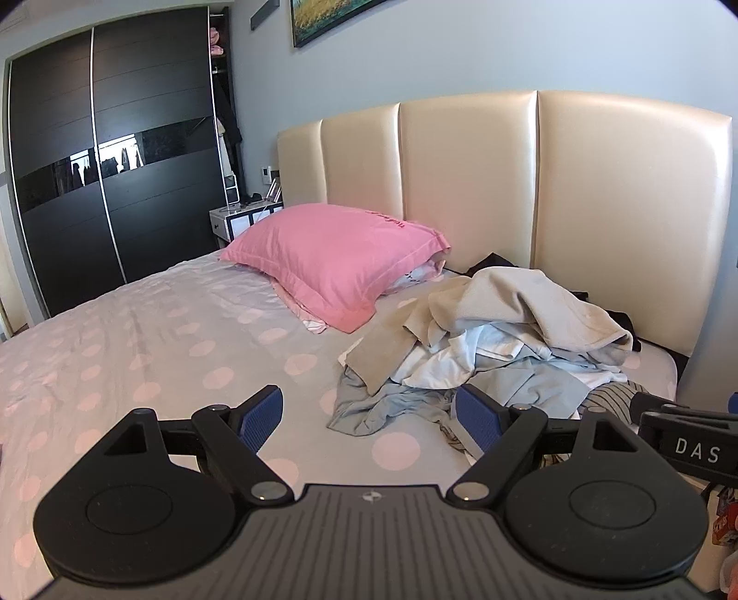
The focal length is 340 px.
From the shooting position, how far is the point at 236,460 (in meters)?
0.069

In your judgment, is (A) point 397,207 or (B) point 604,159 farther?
(A) point 397,207

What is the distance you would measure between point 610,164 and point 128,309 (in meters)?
1.543

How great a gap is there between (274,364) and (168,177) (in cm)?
212.0

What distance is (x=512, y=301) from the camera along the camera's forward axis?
1.384 ft

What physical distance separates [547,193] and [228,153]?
94.09 inches

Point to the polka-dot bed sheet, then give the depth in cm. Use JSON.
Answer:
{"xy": [139, 351], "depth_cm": 78.6}

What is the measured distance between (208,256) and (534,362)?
1.536 m

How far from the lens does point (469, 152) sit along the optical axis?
0.841 metres

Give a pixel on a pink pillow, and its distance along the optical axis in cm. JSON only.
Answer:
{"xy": [337, 259], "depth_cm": 92.0}

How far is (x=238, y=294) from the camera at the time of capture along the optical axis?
3.531ft

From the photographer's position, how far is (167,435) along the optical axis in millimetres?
83

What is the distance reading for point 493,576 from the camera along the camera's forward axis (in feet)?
0.124

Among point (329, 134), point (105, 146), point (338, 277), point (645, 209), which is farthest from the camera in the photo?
point (105, 146)

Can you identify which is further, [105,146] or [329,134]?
[105,146]

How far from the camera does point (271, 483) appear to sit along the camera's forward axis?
62 mm

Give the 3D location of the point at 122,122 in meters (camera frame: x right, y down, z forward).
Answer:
(-1.735, -1.289, 1.692)

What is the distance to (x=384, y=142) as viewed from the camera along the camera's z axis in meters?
1.080

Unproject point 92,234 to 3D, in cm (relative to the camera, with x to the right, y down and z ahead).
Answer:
(-197.2, -50.1, 181.3)
